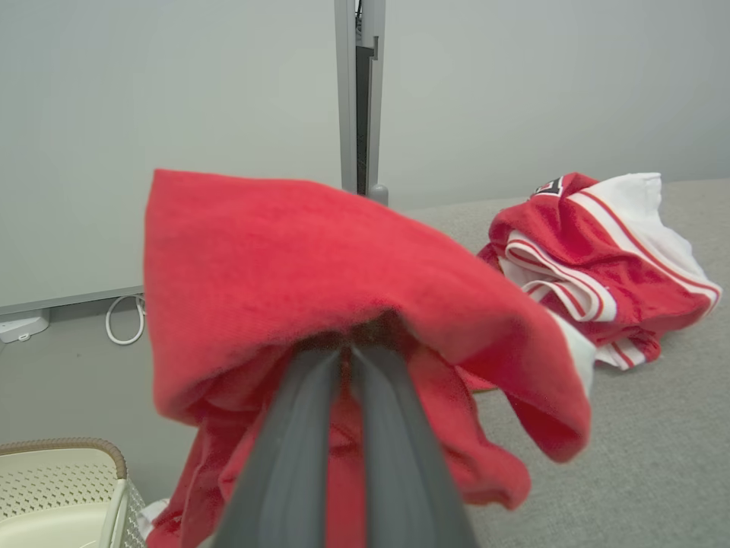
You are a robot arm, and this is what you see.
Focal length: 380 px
The 3D distance between the surface at (x=598, y=165) and the surface at (x=728, y=62) comes to 30.0 cm.
By my estimate, the surface at (x=72, y=325) is 78.3 cm from the camera.
Of the surface at (x=612, y=141) and the surface at (x=652, y=243), the more distant from the viewpoint is the surface at (x=612, y=141).
Measured from the camera, the farther of the surface at (x=4, y=304) and the surface at (x=158, y=426) is the surface at (x=4, y=304).
The depth of the surface at (x=728, y=62) is 72.5 cm.
The 3D distance between the surface at (x=612, y=141) and the surface at (x=158, y=426) comes to 104.9 cm.
From the viewpoint of this photo, the surface at (x=598, y=165) is 83.3 cm away.
